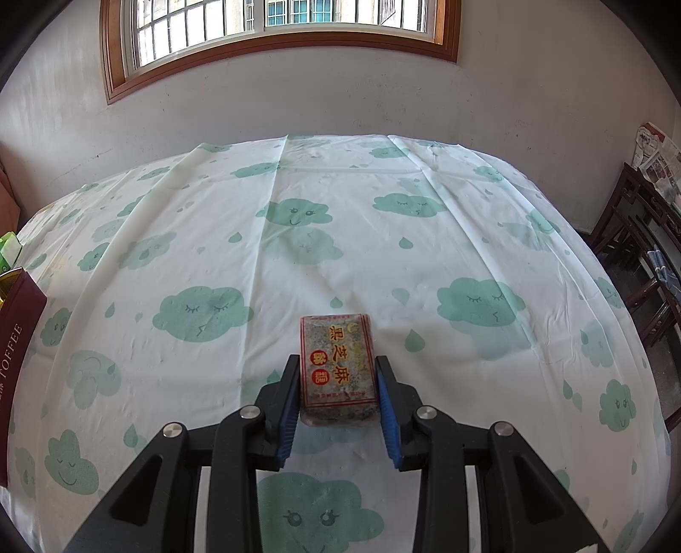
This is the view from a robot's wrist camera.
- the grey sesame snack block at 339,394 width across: 3 cm
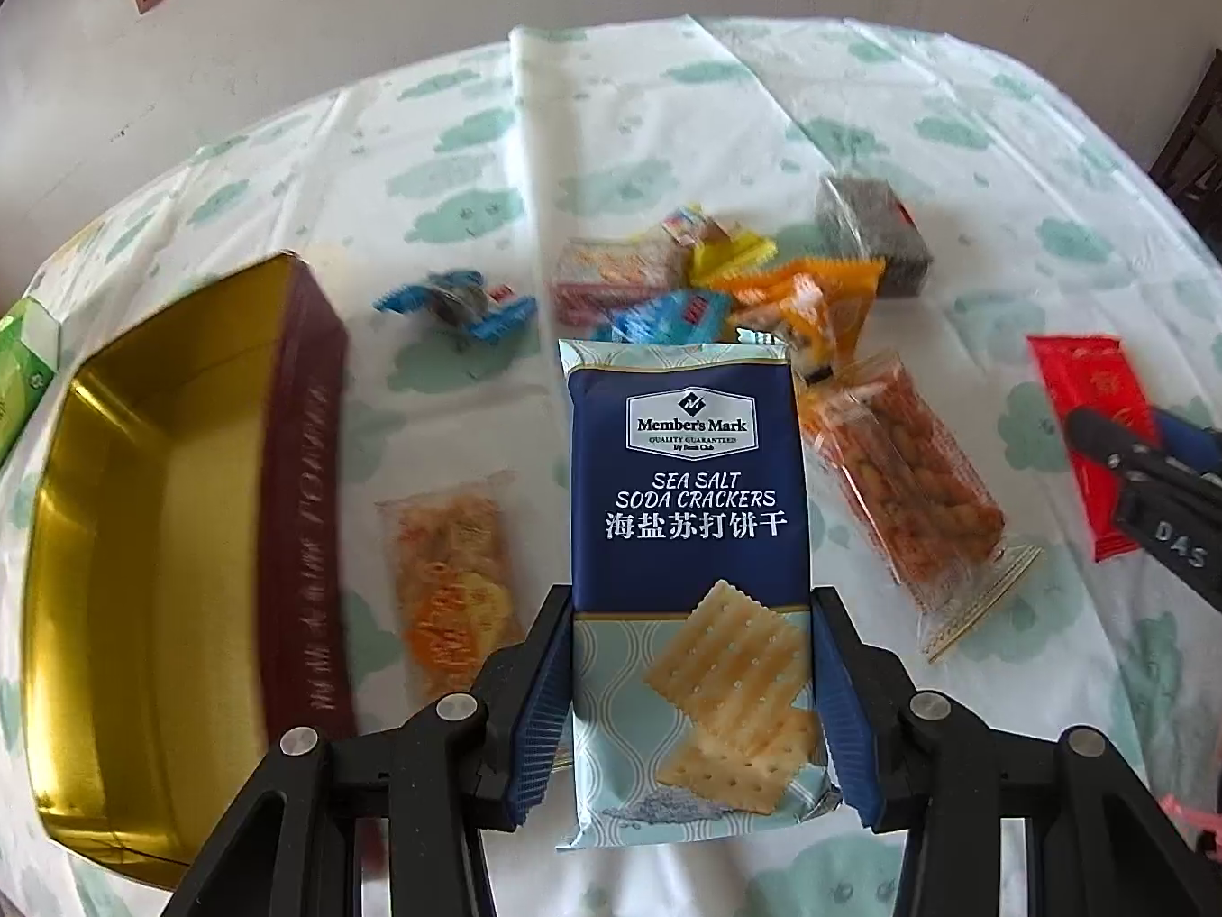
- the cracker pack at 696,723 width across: 5 cm
